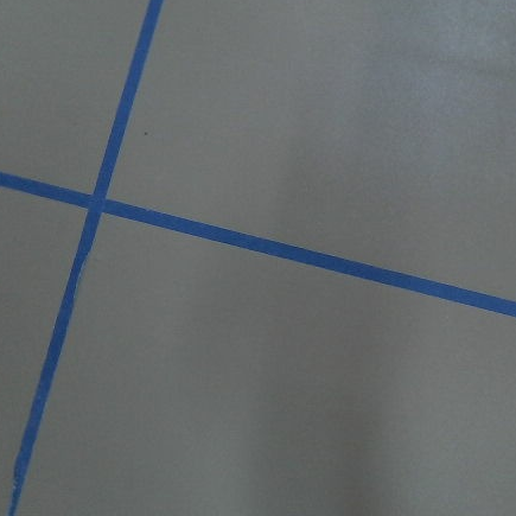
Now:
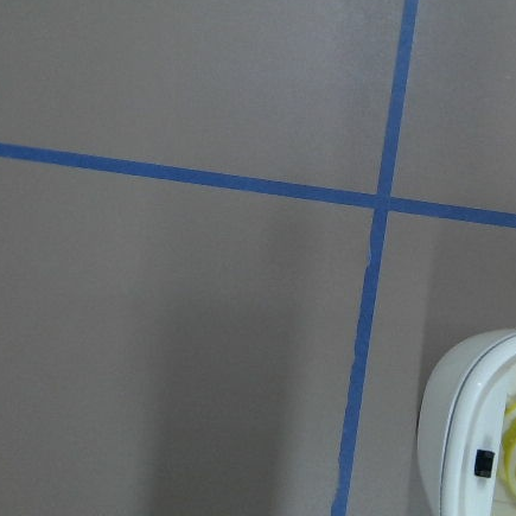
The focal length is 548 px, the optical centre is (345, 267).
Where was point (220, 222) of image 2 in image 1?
[490, 349]
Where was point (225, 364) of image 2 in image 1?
[485, 502]
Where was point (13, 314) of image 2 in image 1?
[269, 420]
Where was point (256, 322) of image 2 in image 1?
out of view
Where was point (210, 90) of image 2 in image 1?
[490, 204]
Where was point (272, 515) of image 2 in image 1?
out of view
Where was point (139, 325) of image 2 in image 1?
[397, 448]
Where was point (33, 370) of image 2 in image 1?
[286, 481]
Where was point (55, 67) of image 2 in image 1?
[326, 162]
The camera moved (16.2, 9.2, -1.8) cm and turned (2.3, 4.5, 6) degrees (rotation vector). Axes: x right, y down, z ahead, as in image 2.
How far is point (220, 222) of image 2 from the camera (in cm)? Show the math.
In image 1: (490, 349)
Lens distortion: small
With the camera's turn undone = (490, 349) rotated by (-2.3, -4.5, -6) degrees = (454, 357)
Parallax in x = 454 − 220 = 234 px
Pixels from centre = 454 − 345 = 109 px
Depth = (focal length × move right − pixels from centre × move ahead) ÷ parallax = (548 × 16.2 − 109 × (-1.8)) ÷ 234 = (8877.6 − (-196.2)) ÷ 234 = 9073.8 ÷ 234 = 38.8 cm
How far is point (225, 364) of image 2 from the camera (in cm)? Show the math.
In image 1: (485, 502)
Lens distortion: small
With the camera's turn undone = (485, 502) rotated by (-2.3, -4.5, -6) degrees = (467, 510)
Parallax in x = 467 − 225 = 242 px
Pixels from centre = 467 − 345 = 122 px
Depth = (focal length × move right − pixels from centre × move ahead) ÷ parallax = (548 × 16.2 − 122 × (-1.8)) ÷ 242 = (8877.6 − (-219.6)) ÷ 242 = 9097.2 ÷ 242 = 37.6 cm
